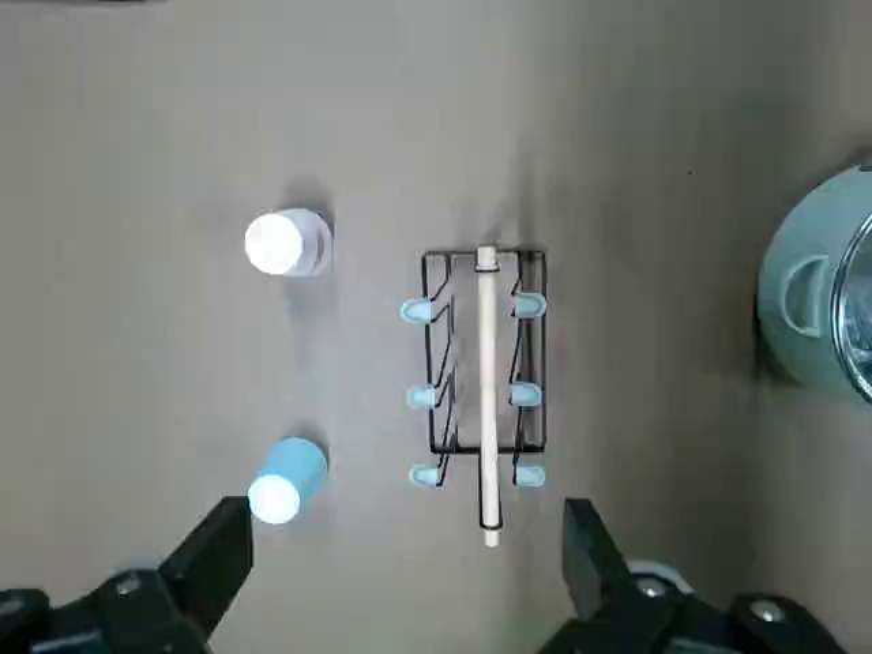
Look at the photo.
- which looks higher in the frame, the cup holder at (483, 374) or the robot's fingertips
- the cup holder at (483, 374)
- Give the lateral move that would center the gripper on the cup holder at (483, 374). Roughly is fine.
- 4 centimeters to the right
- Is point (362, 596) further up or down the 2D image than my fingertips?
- down
